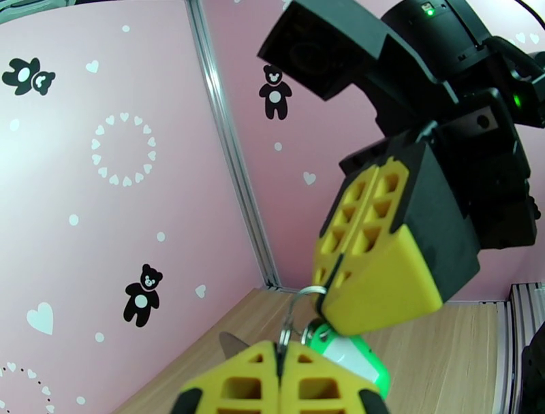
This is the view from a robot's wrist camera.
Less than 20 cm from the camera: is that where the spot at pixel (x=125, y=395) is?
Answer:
no
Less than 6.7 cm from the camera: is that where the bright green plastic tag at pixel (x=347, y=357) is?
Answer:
no
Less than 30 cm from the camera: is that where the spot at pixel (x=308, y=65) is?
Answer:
yes
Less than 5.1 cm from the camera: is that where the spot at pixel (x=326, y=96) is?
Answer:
no
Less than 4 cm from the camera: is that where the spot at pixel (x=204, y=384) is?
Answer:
no
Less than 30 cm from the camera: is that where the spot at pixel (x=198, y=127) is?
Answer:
no
